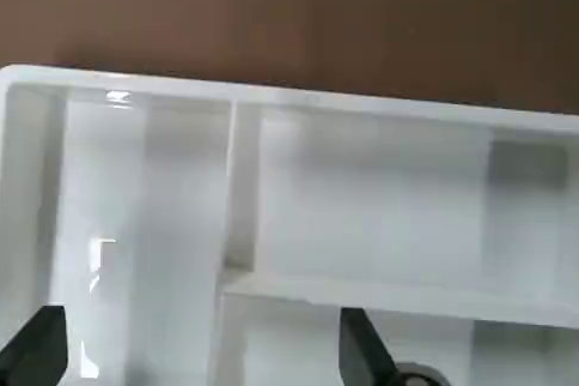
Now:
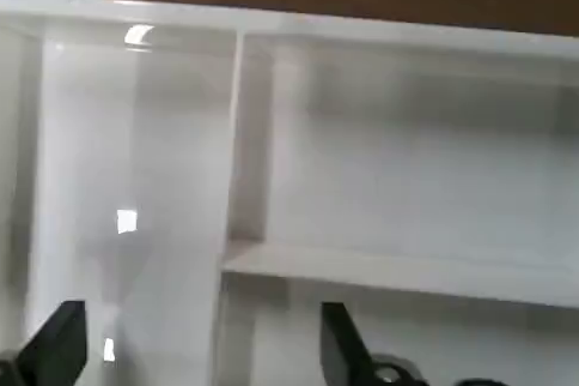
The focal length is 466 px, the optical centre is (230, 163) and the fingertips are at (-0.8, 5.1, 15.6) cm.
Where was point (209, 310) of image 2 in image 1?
[207, 330]
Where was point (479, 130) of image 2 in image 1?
[438, 179]
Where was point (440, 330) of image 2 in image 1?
[406, 344]
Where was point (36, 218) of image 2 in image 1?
[56, 249]
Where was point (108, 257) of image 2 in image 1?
[116, 282]
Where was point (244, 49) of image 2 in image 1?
[237, 114]
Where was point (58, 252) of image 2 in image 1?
[74, 278]
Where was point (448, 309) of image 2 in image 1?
[412, 327]
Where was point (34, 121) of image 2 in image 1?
[57, 166]
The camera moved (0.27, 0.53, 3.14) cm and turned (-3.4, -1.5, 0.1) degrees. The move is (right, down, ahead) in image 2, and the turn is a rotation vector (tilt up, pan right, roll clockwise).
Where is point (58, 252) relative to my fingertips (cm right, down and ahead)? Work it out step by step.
Same point in image 1: (74, 278)
Lens distortion: small
Without the rotation = (74, 278) rotated by (3.4, 1.5, -0.1) degrees = (90, 248)
Parallax in x = 90 - 58 = 32 px
Pixels from centre = 90 - 230 = -140 px
Depth = (focal length * move right - pixels from centre * move ahead) / parallax = (466 * 0.27 - (-140) * 3.14) / 32 = (125.82 - (-439.6)) / 32 = 565.42 / 32 = 17.7 cm
Right of the camera = (x - centre x) * depth / focal length = (58 - 230) * 17.7 / 466 = -6.5 cm
Down from the camera = (y - centre y) * depth / focal length = (252 - 163) * 17.7 / 466 = 3.4 cm
Offset = (right, down, depth) - fingertips = (-6.5, 3.4, 17.7) - (-0.8, 5.1, 15.6) = (-5.7, -1.7, 2.1) cm
Between the fingers? no
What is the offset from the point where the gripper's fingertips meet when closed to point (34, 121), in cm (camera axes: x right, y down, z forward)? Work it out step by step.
Same point in image 1: (57, 166)
Lens distortion: small
Without the rotation = (57, 166) rotated by (3.4, 1.5, -0.1) degrees = (71, 139)
Parallax in x = 71 - 34 = 37 px
Pixels from centre = 71 - 230 = -159 px
Depth = (focal length * move right - pixels from centre * move ahead) / parallax = (466 * 0.27 - (-159) * 3.14) / 37 = (125.82 - (-499.26)) / 37 = 625.08 / 37 = 16.9 cm
Right of the camera = (x - centre x) * depth / focal length = (34 - 230) * 16.9 / 466 = -7.1 cm
Down from the camera = (y - centre y) * depth / focal length = (121 - 163) * 16.9 / 466 = -1.5 cm
Offset = (right, down, depth) - fingertips = (-7.1, -1.5, 16.9) - (-0.8, 5.1, 15.6) = (-6.3, -6.6, 1.3) cm
Between the fingers? no
